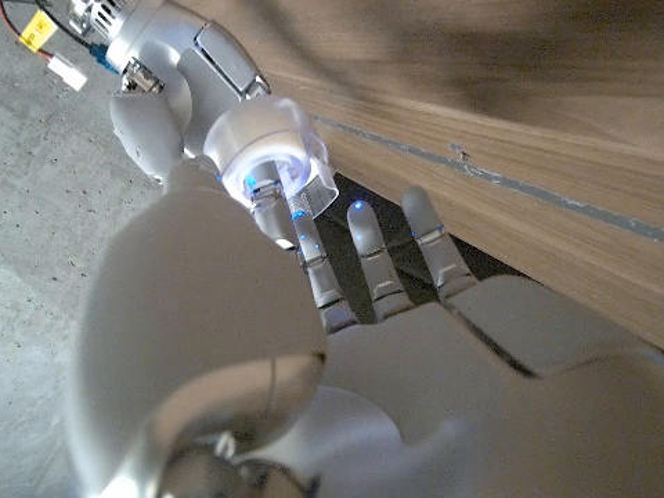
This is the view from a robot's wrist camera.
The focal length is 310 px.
Input: Estimate how far from the lens the spot at (444, 20) is. (Unit: millimetres)
Output: Approximately 166 mm.
Input: What depth would a depth sensor at the camera report for the spot at (638, 118) in millimetres?
Output: Approximately 148 mm.
Input: Which is farther out, the spot at (407, 291) or the spot at (220, 49)?
Output: The spot at (407, 291).
Input: Quick one: the spot at (7, 288) or the spot at (241, 39), which is farther out from the camera?
Output: The spot at (7, 288).
